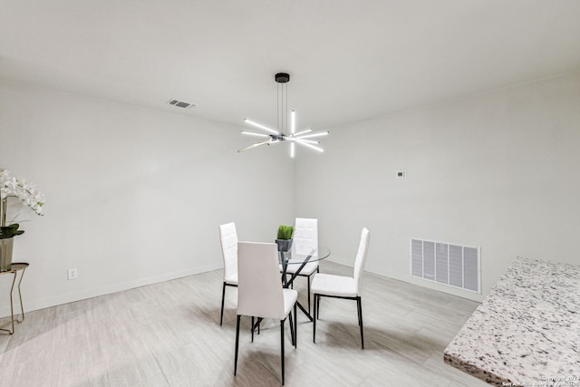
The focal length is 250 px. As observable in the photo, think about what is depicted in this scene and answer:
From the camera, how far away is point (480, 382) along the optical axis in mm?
1830

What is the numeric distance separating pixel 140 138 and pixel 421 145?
13.1ft

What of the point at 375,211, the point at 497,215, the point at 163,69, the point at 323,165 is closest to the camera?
the point at 163,69

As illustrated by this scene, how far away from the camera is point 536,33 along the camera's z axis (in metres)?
1.93

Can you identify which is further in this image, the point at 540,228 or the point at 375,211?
the point at 375,211

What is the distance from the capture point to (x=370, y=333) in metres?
2.42

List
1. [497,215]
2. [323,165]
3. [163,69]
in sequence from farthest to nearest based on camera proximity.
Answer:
[323,165]
[497,215]
[163,69]

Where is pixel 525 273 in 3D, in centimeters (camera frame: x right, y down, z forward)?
(126, 43, 137)

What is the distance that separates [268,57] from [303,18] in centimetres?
58

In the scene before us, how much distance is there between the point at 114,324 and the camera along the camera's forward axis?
102 inches

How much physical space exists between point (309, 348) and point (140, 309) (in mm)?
2014

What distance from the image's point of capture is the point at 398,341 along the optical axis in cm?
231

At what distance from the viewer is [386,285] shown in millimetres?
3629

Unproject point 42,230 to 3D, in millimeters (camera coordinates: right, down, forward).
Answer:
(-2835, 425, 2914)

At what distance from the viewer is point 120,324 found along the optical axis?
2.61 meters

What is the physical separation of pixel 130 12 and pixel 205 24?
0.47 m

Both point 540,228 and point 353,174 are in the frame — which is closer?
point 540,228

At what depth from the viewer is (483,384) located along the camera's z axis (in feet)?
5.86

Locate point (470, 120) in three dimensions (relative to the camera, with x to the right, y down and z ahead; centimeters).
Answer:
(226, -92, 318)

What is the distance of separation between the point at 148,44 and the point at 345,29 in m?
1.57

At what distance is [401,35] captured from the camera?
6.38 feet

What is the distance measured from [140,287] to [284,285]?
2204mm

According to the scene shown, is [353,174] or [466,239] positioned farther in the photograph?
[353,174]
